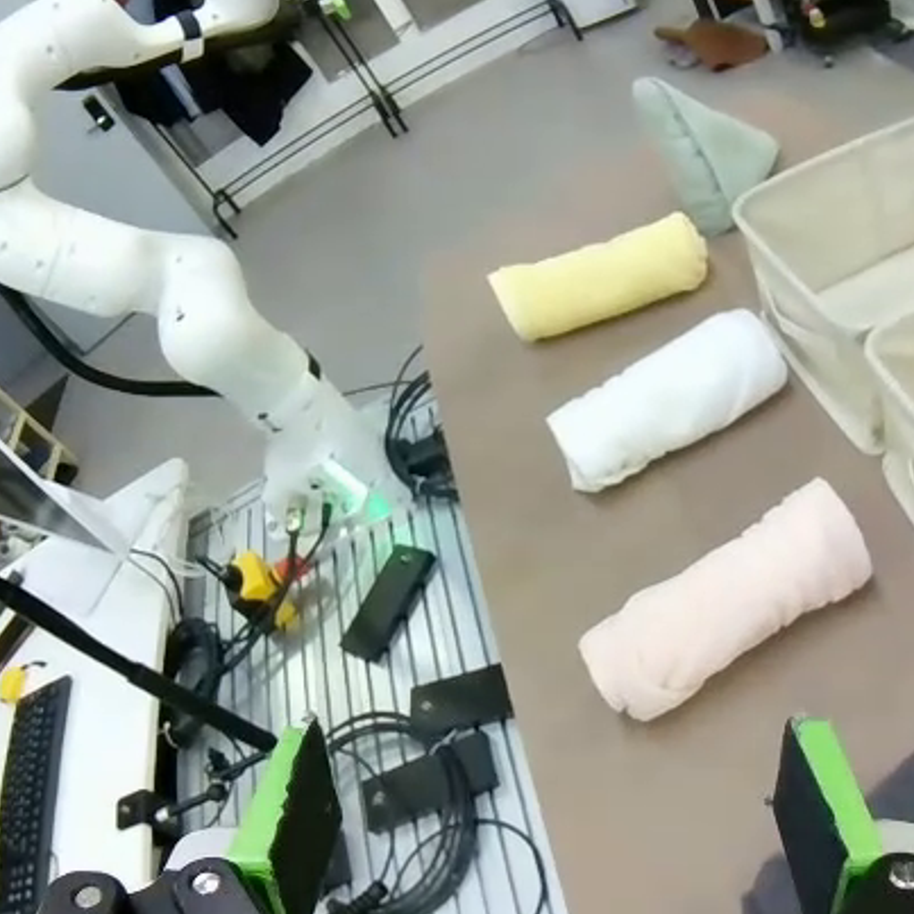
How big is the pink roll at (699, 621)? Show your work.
Actual size ≈ 21.2 cm
Edges: (599, 686), (854, 522)
Size in pixels = √((854 − 599)² + (686 − 522)²) = 303 px
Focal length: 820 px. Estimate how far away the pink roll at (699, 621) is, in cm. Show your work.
Depth = focal length × actual size / size in pixels = 820 × 21.2 / 303 = 57.4 cm
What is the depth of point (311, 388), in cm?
99.2
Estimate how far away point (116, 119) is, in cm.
342.2
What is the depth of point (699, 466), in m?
0.71
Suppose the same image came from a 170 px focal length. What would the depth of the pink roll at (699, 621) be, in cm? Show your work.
Depth = focal length × actual size / size in pixels = 170 × 21.2 / 303 = 11.9 cm
